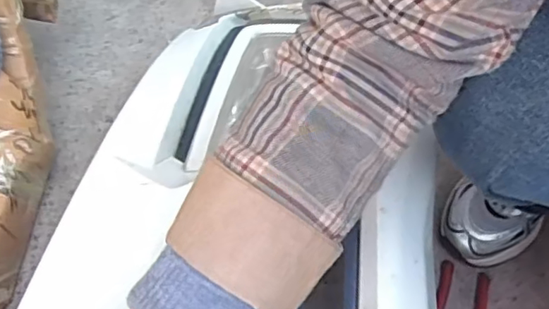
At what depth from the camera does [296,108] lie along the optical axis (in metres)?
0.278

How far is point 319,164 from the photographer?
27.5 centimetres

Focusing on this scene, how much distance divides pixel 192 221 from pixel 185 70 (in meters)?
0.352

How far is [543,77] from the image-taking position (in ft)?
0.864

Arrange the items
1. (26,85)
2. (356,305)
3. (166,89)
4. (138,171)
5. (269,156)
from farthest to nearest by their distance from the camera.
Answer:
1. (26,85)
2. (166,89)
3. (138,171)
4. (356,305)
5. (269,156)

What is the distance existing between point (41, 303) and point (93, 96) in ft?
1.471

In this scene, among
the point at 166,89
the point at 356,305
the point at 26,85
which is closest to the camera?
the point at 356,305

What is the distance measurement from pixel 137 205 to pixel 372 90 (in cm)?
24.3

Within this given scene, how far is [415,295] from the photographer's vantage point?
389 mm

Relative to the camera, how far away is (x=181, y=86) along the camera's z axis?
1.886 feet

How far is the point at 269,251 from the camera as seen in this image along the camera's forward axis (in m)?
0.268

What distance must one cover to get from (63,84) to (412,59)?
2.170 feet

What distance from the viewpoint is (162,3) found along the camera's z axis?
2.923ft

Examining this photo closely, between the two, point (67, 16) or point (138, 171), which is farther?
point (67, 16)

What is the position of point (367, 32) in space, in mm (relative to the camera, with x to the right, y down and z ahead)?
(45, -59, 266)

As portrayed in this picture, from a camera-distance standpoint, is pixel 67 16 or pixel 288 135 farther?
pixel 67 16

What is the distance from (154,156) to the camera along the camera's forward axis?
494mm

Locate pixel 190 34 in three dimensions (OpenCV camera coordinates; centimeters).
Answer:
(-10.0, -14.6, 67.5)

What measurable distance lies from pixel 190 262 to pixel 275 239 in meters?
0.041

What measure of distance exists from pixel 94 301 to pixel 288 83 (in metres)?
0.228

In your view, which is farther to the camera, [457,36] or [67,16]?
[67,16]

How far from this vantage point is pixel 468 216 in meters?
0.623

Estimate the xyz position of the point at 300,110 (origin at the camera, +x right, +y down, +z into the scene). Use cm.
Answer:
(1.3, -2.2, 27.8)
